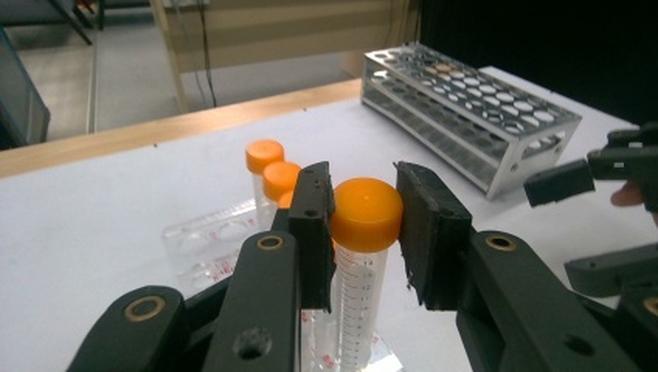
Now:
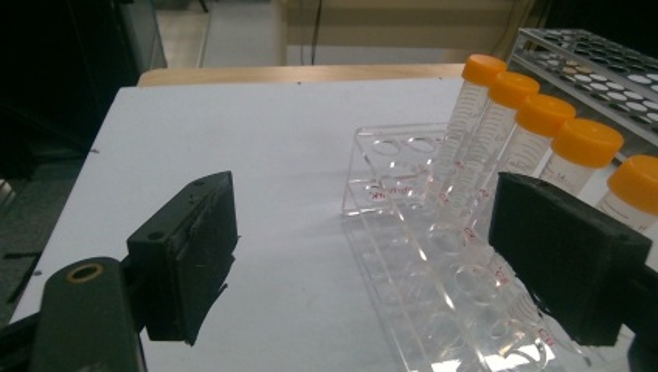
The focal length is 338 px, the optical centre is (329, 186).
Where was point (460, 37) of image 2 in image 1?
[351, 39]
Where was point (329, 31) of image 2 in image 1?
[220, 53]
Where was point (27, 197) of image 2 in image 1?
out of view
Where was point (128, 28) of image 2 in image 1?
out of view
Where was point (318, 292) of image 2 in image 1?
out of view
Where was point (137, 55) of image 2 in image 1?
[0, 112]
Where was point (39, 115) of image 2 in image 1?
out of view
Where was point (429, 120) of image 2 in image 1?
hidden
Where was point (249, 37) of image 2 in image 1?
[143, 66]
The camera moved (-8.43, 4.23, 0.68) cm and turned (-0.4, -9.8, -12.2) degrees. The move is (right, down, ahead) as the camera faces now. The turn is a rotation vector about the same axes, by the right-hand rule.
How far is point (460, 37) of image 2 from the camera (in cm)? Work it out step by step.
In image 1: (351, 39)
Lens distortion: small
Without the rotation = (351, 39) rotated by (0.4, 9.8, 12.2) degrees = (442, 46)
Parallax in x = 442 - 460 = -18 px
Pixels from centre = 442 - 329 = 113 px
Depth = (focal length × move right - pixels from centre × move ahead) / parallax = (338 × (-8.43) - 113 × 0.68) / (-18) = (-2849.34 - 76.84) / (-18) = -2926.18 / (-18) = 162.6 cm
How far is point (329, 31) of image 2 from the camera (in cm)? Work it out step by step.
In image 1: (220, 53)
Lens distortion: small
Without the rotation = (220, 53) rotated by (0.4, 9.8, 12.2) degrees = (310, 41)
Parallax in x = 310 - 329 = -19 px
Pixels from centre = 310 - 329 = -19 px
Depth = (focal length × move right - pixels from centre × move ahead) / parallax = (338 × (-8.43) - (-19) × 0.68) / (-19) = (-2849.34 - (-12.92)) / (-19) = -2836.42 / (-19) = 149.3 cm
